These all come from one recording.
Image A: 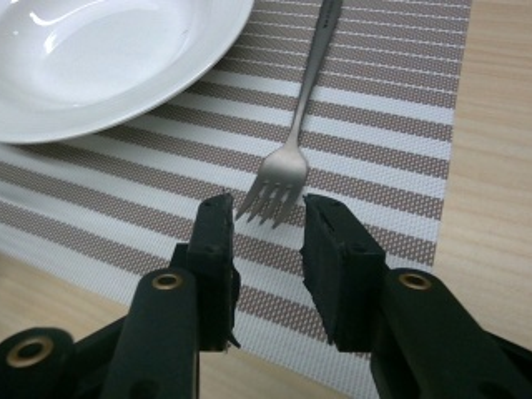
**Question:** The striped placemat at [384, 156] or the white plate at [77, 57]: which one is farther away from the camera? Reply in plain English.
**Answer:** Of the striped placemat at [384, 156] and the white plate at [77, 57], the more remote from the camera is the white plate.

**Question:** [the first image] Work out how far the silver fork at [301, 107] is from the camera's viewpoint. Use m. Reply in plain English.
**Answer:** Seen from the camera, the silver fork at [301, 107] lies at a depth of 0.202 m.

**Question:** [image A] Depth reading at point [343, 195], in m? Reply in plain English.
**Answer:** Along the camera's viewing axis, point [343, 195] is 0.179 m out.

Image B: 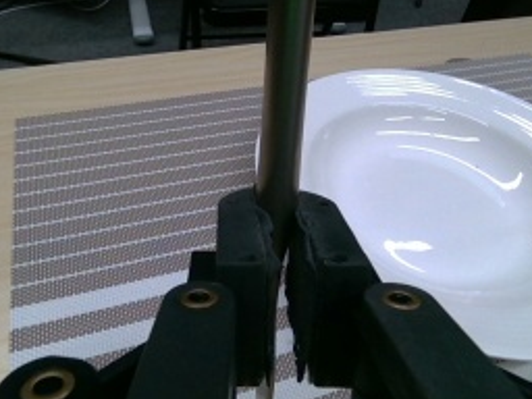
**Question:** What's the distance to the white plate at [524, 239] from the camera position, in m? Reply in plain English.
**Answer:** From where the picture was taken, the white plate at [524, 239] is about 0.260 m away.

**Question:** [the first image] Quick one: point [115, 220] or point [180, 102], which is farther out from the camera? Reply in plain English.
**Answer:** Of the pair point [180, 102] and point [115, 220], the one farther out is point [180, 102].

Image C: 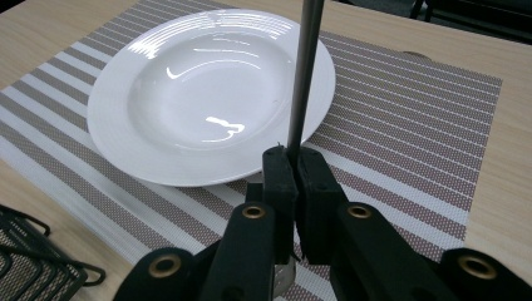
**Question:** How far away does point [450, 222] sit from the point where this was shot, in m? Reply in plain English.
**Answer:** Point [450, 222] is at a depth of 0.185 m.

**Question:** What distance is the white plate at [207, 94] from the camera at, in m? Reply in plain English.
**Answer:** The distance from the camera to the white plate at [207, 94] is 0.263 m.

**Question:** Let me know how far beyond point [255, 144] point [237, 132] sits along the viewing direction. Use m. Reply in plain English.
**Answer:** Along the depth axis, point [237, 132] lies beyond point [255, 144] by 0.032 m.

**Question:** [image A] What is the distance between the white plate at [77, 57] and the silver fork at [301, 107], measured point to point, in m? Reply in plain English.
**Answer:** In the real scene, the white plate at [77, 57] and the silver fork at [301, 107] are separated by 0.160 m, point to point.

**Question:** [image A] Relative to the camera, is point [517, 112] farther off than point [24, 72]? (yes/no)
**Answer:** No

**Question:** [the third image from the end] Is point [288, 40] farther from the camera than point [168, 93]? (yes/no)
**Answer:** Yes

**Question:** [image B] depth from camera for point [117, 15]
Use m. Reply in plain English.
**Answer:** Along the camera's viewing axis, point [117, 15] is 1.725 m out.

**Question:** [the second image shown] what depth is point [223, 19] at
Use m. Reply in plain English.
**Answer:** Measured from the camera, point [223, 19] is 0.977 m away.

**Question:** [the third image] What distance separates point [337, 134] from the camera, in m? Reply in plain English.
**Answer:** Looking through the camera, point [337, 134] is about 0.233 m away.

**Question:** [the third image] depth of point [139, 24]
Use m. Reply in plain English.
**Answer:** Looking through the camera, point [139, 24] is about 0.356 m away.

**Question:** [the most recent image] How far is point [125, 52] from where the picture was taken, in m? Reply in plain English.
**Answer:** Point [125, 52] appears at a camera distance of 0.266 m.

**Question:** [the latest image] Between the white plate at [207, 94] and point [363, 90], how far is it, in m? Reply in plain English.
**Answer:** Measured in 3D, the distance from point [363, 90] to the white plate at [207, 94] is 0.149 m.

